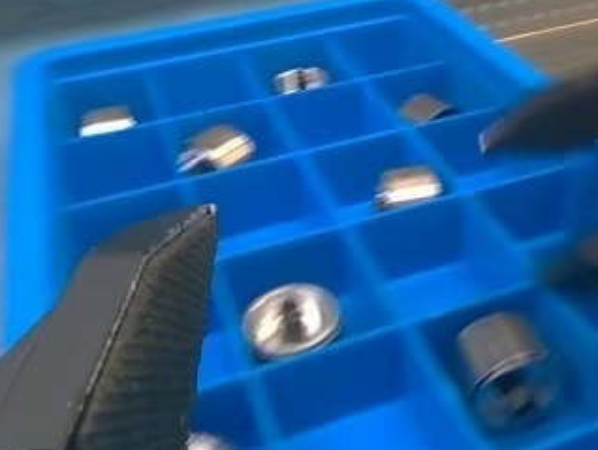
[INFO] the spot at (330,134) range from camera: 37.6 cm.
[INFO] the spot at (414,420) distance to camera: 24.2 cm.
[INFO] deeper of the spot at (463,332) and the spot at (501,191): The spot at (501,191).
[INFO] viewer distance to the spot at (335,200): 33.0 cm.
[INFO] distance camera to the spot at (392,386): 24.7 cm.
